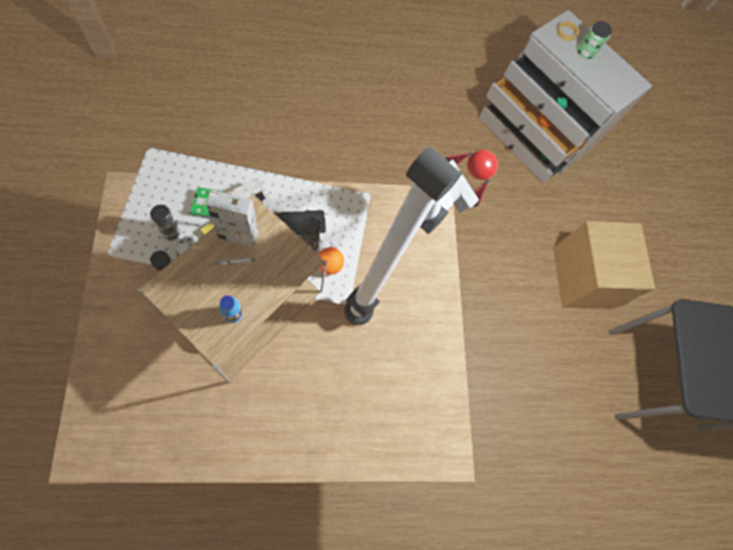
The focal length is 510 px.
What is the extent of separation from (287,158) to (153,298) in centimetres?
151.7

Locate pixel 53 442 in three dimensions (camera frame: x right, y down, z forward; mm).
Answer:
(-1227, 658, 1972)

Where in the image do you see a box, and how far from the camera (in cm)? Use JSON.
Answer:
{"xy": [232, 217], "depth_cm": 107.0}

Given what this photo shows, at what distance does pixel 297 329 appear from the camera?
55.26 inches

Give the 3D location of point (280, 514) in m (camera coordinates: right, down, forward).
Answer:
(-0.336, 0.931, 1.993)

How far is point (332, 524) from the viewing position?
2.005 m

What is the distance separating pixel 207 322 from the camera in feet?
3.720

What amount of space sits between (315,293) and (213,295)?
34.9cm

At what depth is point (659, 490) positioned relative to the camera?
2206mm

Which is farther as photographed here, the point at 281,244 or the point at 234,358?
the point at 234,358

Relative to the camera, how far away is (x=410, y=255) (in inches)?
59.79

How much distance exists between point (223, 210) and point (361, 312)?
45.6 cm

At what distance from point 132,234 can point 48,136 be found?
4.608 feet

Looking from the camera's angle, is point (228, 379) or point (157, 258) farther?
point (157, 258)

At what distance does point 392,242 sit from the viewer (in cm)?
101.9

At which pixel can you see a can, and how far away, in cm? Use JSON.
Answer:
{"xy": [165, 221], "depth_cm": 133.0}

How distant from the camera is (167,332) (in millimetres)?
1357

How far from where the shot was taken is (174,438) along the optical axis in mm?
1274

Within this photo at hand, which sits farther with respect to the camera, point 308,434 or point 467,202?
point 308,434
